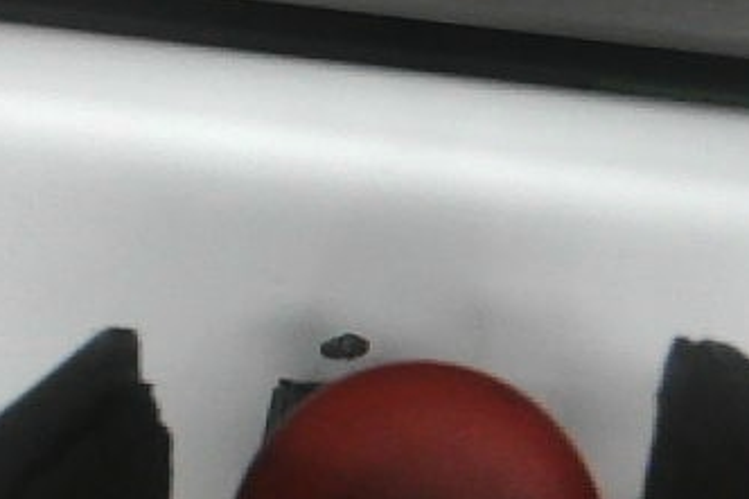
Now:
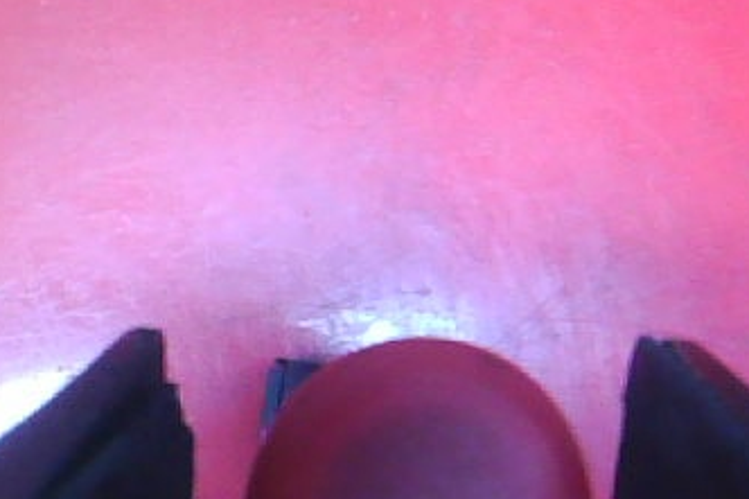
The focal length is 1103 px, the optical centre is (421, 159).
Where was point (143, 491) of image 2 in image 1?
on the gripper
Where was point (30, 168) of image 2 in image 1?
out of view
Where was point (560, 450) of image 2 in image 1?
moved
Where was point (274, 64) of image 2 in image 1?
out of view
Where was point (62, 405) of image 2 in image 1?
on the gripper
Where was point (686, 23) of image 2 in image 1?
out of view
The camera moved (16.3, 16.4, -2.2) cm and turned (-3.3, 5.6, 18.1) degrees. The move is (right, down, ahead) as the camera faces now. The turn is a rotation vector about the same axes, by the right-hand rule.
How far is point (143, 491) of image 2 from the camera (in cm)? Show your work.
In image 1: it moves with the camera, so can't triangulate
Depth by eye ~ 9.8 cm
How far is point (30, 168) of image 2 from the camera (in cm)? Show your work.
In image 1: out of view, so can't triangulate
Depth by eye ~ 19.3 cm
